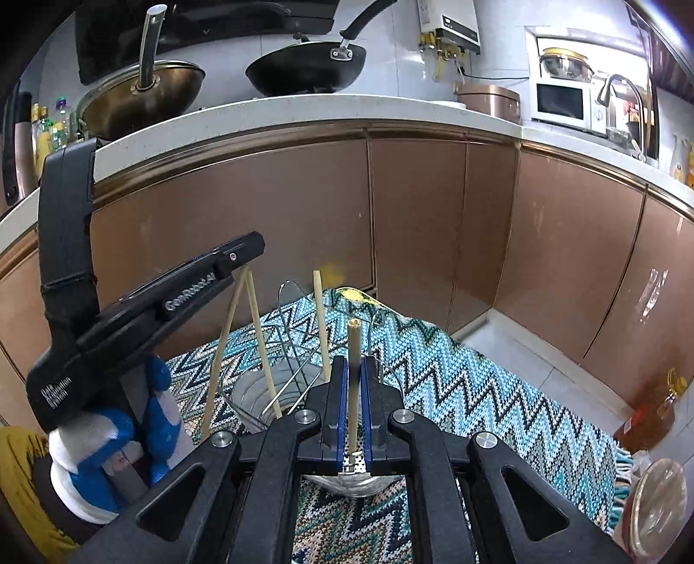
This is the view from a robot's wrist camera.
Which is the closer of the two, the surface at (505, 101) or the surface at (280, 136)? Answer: the surface at (280, 136)
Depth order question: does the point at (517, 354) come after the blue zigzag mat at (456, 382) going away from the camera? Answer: yes
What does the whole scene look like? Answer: It is a kitchen with glossy brown cabinets under a pale counter that holds pans, a microwave and other items. In front, a zigzag-patterned cloth has a wire rack and wooden sticks on it. One black gripper holds a stick in the middle, and a hand in a blue and white glove holds another gripper on the left.
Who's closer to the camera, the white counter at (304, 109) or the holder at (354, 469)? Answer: the holder
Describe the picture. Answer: A gripper holds a wooden stick above a patterned cloth in a kitchen, with a second gripper held by a gloved hand on the left.
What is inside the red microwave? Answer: The microwave is white, and its contents can't be seen.
